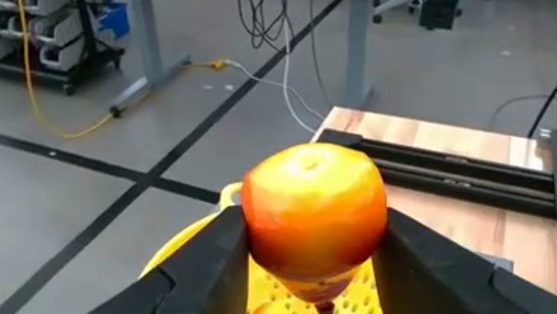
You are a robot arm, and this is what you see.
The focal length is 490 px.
Operator: Is it the case that the spot at (x=551, y=35) is closer to the camera than the small round orange-red fruit at (x=313, y=207)? (Y/N)
Robot: N.
Operator: Is it the case that the spot at (x=121, y=181) is closer to the camera than the spot at (x=284, y=76)? (Y/N)
Robot: Y.
Operator: Is it the case that the spot at (x=222, y=59) is closer to the camera than the spot at (x=55, y=148)? (Y/N)
Robot: N.
Operator: Is it the case that the spot at (x=85, y=180) is closer to the camera than the spot at (x=541, y=201)? (Y/N)
Robot: N.
Operator: Calculate the distance from the small round orange-red fruit at (x=313, y=207) to the spot at (x=541, y=201). (Unit: m)
Robot: 0.61 m.
Operator: The spot at (x=55, y=148) from the spot at (x=551, y=35), distance? (Unit: m)
Robot: 3.17 m.
